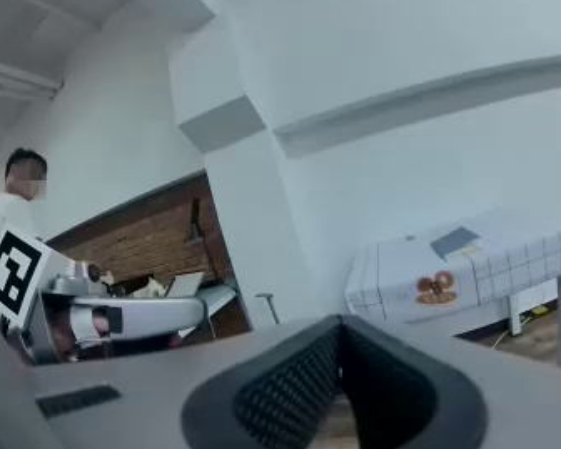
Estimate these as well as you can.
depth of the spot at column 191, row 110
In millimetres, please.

Approximately 1134 millimetres

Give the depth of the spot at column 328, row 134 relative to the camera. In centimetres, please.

Approximately 124.7 centimetres

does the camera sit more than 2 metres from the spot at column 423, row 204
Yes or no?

No

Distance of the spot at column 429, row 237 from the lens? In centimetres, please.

Approximately 98.6 centimetres

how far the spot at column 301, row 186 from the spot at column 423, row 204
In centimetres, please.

Approximately 66.0 centimetres

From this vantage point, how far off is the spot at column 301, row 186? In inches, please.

Approximately 53.2 inches

